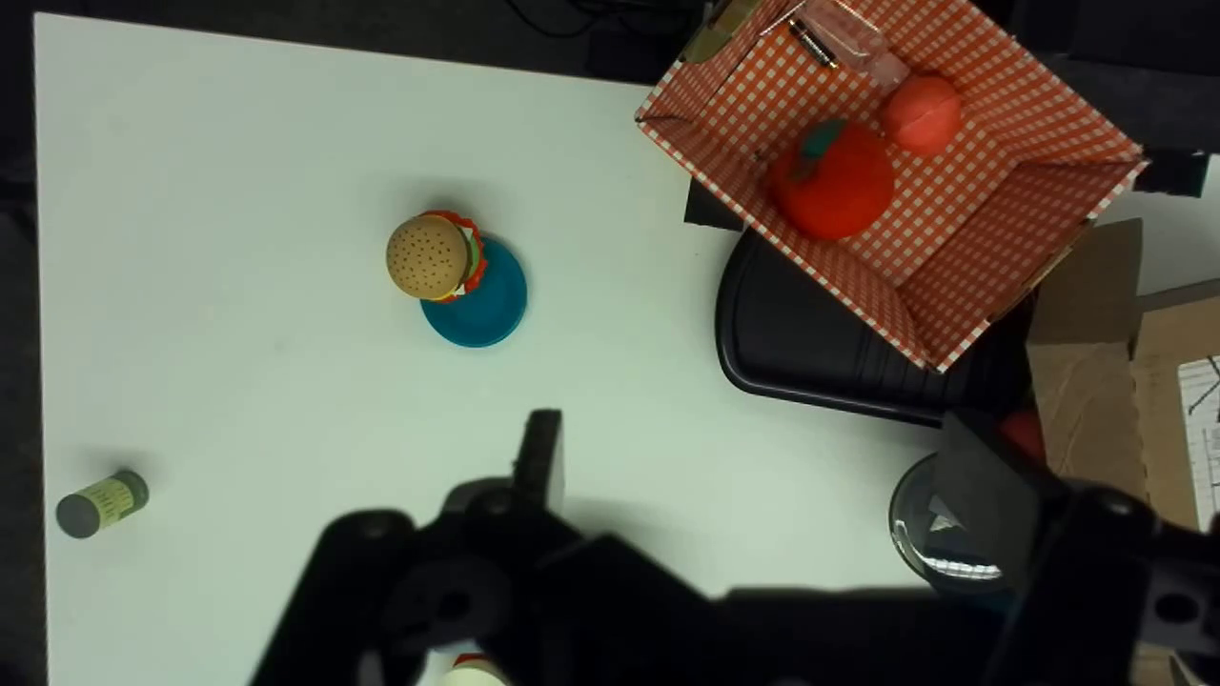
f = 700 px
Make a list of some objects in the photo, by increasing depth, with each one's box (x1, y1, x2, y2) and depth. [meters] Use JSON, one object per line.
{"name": "brown cardboard box", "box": [1027, 220, 1220, 686], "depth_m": 0.462}
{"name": "red plush tomato", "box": [766, 120, 894, 240], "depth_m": 0.475}
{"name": "red ball", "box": [880, 76, 962, 156], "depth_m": 0.484}
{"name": "red checkered box", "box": [637, 0, 1146, 372], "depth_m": 0.522}
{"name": "toy hamburger", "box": [386, 211, 487, 303], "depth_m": 0.564}
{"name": "black plastic tray", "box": [716, 231, 1032, 426], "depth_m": 0.605}
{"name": "blue plate", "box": [421, 235, 527, 348], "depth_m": 0.638}
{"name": "green cylindrical container", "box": [56, 470, 149, 538], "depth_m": 0.671}

